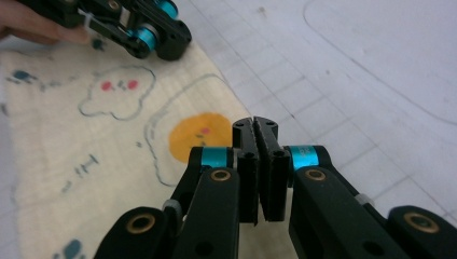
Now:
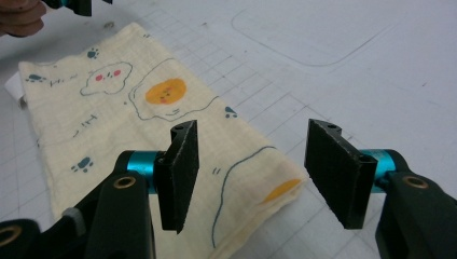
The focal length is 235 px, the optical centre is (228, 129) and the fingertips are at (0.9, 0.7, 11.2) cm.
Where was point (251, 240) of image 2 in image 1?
out of view
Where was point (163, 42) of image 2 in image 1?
[199, 35]
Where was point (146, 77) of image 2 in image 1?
[173, 101]
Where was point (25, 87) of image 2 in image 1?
[7, 91]
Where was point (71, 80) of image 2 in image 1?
[70, 83]
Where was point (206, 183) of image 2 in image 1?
out of view
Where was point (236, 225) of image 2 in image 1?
out of view
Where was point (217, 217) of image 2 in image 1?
out of view
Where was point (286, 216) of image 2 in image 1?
out of view
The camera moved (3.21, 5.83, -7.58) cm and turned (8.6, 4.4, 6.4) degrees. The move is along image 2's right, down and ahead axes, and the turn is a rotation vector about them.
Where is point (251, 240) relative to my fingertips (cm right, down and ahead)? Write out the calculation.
Match in image 1: out of view, so can't triangulate
Estimated depth ≈ 12.8 cm
Right of the camera = (x - centre x) × depth / focal length = (251 - 228) × 12.8 / 235 = 1.3 cm
Down from the camera = (y - centre y) × depth / focal length = (240 - 129) × 12.8 / 235 = 6.0 cm
From the fingertips = (right, down, depth) - fingertips = (1.3, 6.0, 12.8) - (0.9, 0.7, 11.2) = (0.4, 5.3, 1.6) cm
Between the fingers? no
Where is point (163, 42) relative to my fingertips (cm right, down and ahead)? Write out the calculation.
Match in image 1: (199, 35)
Lens distortion: small
Corrected for the turn = (199, 35) rotated by (-8.6, -4.4, -6.4) degrees = (174, 77)
Parallax in y = 77 - 42 = 35 px
Pixels from centre = 77 - 129 = -52 px
Depth = (focal length × move down - pixels from centre × move ahead) / parallax = (235 × 5.83 - (-52) × (-7.58)) / 35 = (1370.05 - 394.16) / 35 = 975.89 / 35 = 27.9 cm
Right of the camera = (x - centre x) × depth / focal length = (163 - 228) × 27.9 / 235 = -7.7 cm
Down from the camera = (y - centre y) × depth / focal length = (42 - 129) × 27.9 / 235 = -10.3 cm
From the fingertips = (right, down, depth) - fingertips = (-7.7, -10.3, 27.9) - (0.9, 0.7, 11.2) = (-8.6, -11.0, 16.7) cm
Between the fingers? no
